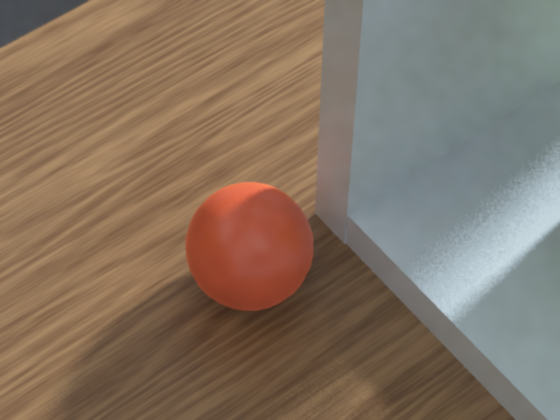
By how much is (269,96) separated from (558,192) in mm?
109

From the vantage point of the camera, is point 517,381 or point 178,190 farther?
point 178,190

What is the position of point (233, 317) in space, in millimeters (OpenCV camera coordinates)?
(-15, 34, 464)

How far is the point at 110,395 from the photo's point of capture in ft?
1.468

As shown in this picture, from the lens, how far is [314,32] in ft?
1.756

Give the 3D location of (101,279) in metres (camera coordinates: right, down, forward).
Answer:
(-0.058, 0.022, 0.472)

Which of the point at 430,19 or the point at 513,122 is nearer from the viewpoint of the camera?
the point at 430,19

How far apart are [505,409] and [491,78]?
0.344 feet

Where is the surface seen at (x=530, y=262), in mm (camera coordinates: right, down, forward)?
(78, 17, 458)

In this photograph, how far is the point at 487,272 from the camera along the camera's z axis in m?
0.456

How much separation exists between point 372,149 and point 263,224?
4.2 centimetres

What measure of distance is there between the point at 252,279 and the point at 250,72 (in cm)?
11.1

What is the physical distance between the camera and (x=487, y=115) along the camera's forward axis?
48.4 cm

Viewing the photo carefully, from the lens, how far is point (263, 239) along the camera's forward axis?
0.436m

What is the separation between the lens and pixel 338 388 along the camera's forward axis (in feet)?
1.475

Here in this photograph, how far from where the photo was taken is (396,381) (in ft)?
1.480

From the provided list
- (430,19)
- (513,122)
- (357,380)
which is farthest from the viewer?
(513,122)

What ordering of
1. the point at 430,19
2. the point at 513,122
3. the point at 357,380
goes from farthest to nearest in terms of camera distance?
the point at 513,122 > the point at 357,380 > the point at 430,19

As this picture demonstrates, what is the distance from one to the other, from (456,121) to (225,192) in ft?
0.266

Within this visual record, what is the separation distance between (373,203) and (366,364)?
2.08 inches

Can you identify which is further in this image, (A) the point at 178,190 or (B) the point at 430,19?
(A) the point at 178,190

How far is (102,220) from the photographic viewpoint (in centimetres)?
48.5

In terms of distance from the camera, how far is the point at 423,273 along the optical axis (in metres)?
0.455
